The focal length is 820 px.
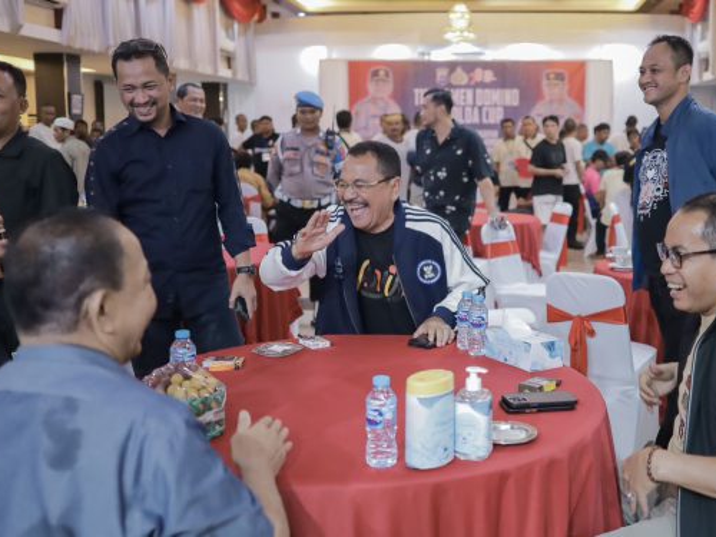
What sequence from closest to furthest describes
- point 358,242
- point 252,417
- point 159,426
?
point 159,426, point 252,417, point 358,242

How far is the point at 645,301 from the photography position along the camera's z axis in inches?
157

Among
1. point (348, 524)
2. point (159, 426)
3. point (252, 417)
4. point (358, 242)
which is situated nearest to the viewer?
point (159, 426)

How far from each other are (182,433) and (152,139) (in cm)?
204

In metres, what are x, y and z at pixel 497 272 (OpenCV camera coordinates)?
(0.88, 0.03, 5.18)

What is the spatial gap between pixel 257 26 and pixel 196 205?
51.6ft

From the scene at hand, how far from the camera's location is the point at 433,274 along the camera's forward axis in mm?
2666

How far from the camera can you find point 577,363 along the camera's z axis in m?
3.30

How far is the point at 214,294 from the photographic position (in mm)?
2994

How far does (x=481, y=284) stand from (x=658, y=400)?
722mm

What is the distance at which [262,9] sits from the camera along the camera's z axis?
58.0 feet

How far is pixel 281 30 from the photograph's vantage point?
57.8 feet

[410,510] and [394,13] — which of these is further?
[394,13]

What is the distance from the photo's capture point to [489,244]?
17.1ft

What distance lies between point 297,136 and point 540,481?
15.1 ft

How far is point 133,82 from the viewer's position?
279 cm

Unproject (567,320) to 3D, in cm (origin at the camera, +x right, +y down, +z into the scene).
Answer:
(85, 21, 333)

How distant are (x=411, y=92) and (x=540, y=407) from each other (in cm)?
1555

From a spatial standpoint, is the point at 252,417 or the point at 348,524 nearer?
the point at 348,524

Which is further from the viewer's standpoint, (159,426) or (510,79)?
(510,79)

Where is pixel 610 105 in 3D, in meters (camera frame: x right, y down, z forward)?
(5.19, -3.35, 16.87)

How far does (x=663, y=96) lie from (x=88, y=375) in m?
2.69

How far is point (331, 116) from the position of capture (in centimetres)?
1716
